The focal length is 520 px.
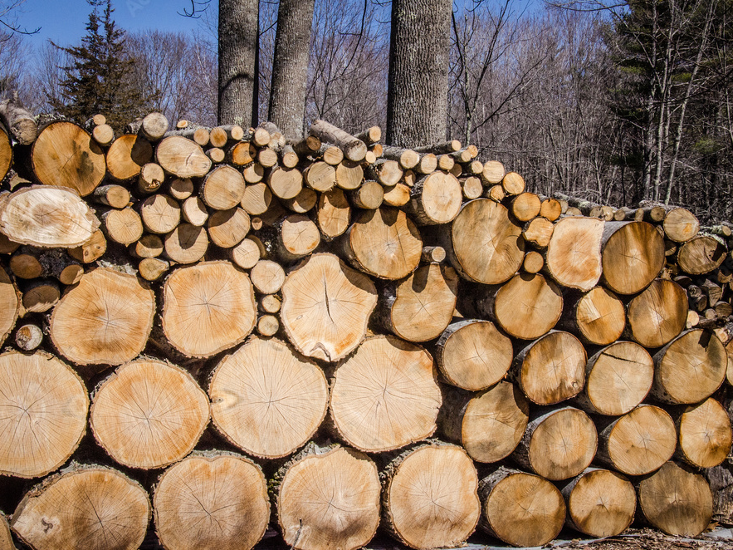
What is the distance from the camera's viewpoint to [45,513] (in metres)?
2.40

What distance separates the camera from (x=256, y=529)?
106 inches

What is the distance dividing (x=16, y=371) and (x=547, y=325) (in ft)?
9.01

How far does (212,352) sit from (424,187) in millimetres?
1386

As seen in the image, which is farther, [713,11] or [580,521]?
[713,11]

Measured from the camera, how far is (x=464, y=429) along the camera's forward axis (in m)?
2.98

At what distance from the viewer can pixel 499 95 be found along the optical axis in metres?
15.6

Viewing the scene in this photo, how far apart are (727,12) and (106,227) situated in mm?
10452

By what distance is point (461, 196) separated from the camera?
2897 mm

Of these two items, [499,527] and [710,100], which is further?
[710,100]

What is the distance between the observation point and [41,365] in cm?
242

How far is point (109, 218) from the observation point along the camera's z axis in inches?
95.5

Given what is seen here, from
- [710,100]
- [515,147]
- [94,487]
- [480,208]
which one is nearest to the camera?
[94,487]

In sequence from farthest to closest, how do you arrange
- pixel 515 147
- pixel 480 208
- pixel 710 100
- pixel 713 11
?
pixel 515 147 > pixel 710 100 > pixel 713 11 > pixel 480 208

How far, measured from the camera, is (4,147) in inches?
90.0

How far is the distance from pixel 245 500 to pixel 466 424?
1.27 m

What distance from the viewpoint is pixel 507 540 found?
307 centimetres

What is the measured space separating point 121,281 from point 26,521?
1.16 m

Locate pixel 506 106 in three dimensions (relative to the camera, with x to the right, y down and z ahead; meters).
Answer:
(4.20, -5.04, 15.67)

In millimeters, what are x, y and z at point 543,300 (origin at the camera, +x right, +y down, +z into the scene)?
(1028, 147, 3041)

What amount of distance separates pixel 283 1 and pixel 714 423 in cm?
677

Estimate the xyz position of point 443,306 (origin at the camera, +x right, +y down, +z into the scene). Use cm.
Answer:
(43, 18, 294)

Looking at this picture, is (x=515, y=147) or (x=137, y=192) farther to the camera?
(x=515, y=147)
